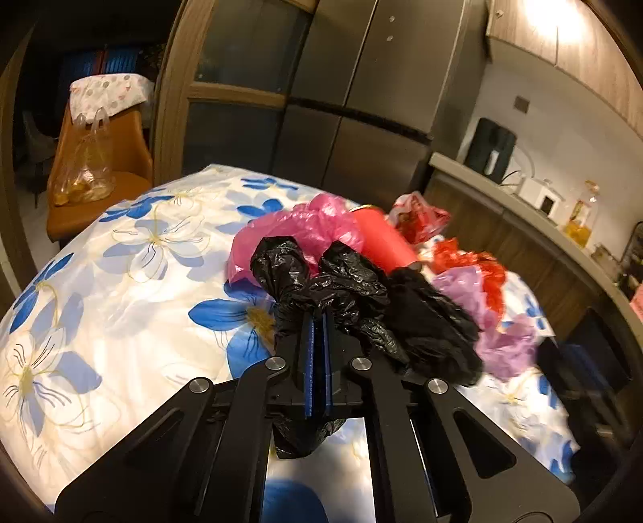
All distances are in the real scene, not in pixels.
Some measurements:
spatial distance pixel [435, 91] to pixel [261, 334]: 86.1 cm
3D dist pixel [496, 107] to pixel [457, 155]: 41.4 cm
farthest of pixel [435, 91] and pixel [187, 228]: pixel [435, 91]
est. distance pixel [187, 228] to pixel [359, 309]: 19.6 cm
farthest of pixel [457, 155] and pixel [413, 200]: pixel [457, 155]
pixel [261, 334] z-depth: 15.6 cm
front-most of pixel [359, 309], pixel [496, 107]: pixel [359, 309]
